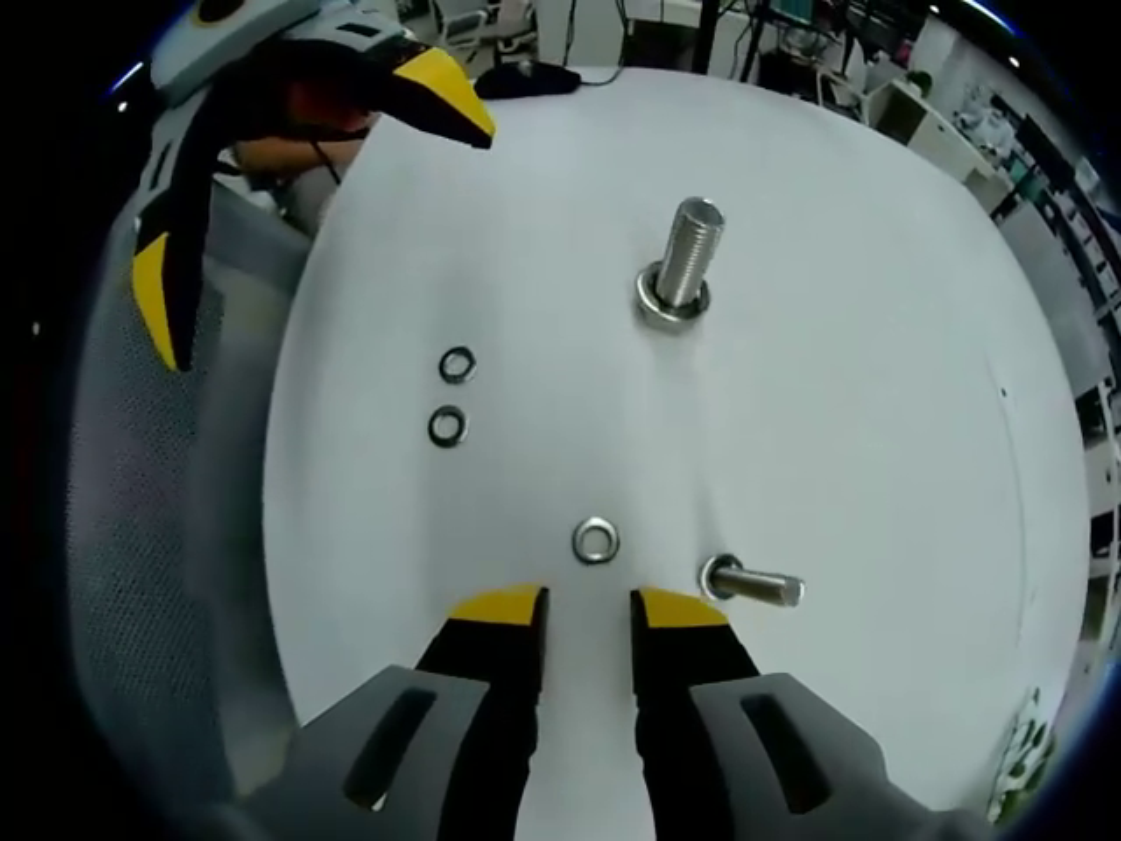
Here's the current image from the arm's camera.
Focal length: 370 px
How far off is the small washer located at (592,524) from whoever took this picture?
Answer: It's about 0.144 meters away.
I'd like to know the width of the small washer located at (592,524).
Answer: 0.018 meters wide.
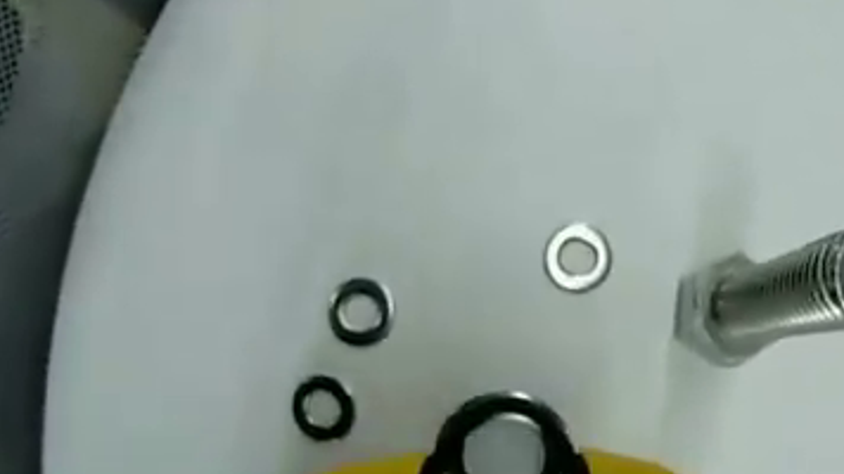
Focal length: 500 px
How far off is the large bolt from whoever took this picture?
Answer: It's about 0.109 meters away.
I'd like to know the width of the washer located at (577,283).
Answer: 0.019 meters wide.
